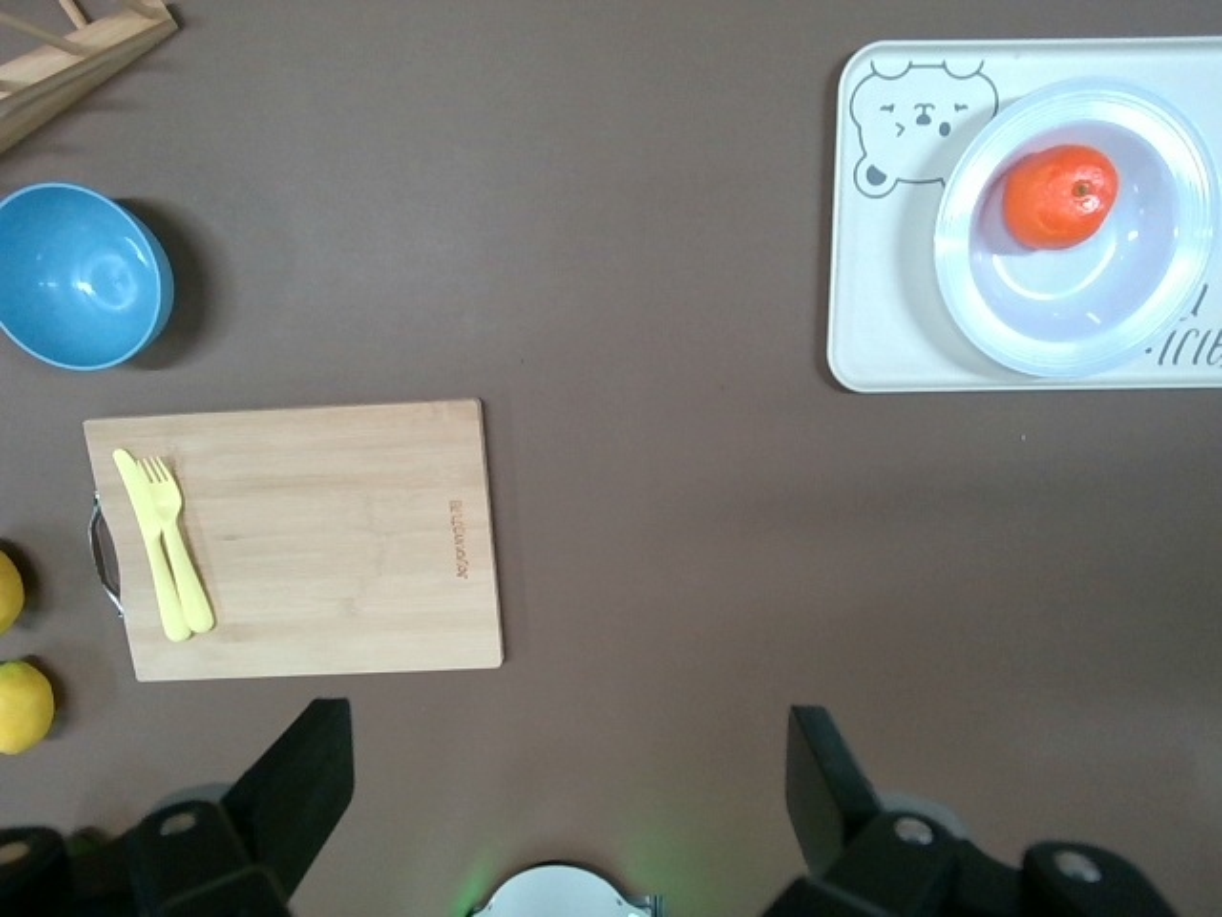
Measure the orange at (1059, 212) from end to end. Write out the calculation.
True size: about 7.4 cm
Opposite edges: (1059, 146), (1059, 249)
Size in the image = 249 - 146 = 103 px
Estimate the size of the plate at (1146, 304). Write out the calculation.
True size: about 22.7 cm
Opposite edges: (980, 132), (1172, 324)
Size in the image = sqrt((1172 - 980)^2 + (324 - 132)^2) = 272 px
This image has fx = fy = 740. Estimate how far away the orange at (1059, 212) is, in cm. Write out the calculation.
Depth = focal length * true size / size in the image = 740 * 7.4 / 103 = 53.2 cm
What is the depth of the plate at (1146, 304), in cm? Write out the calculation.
Depth = focal length * true size / size in the image = 740 * 22.7 / 272 = 61.8 cm
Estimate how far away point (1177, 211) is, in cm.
58.8
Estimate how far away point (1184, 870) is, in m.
0.721
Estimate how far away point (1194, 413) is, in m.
0.624
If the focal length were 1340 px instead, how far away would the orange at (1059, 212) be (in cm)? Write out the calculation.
Depth = focal length * true size / size in the image = 1340 * 7.4 / 103 = 96.3 cm
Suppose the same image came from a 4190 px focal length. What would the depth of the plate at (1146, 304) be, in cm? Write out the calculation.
Depth = focal length * true size / size in the image = 4190 * 22.7 / 272 = 349.7 cm
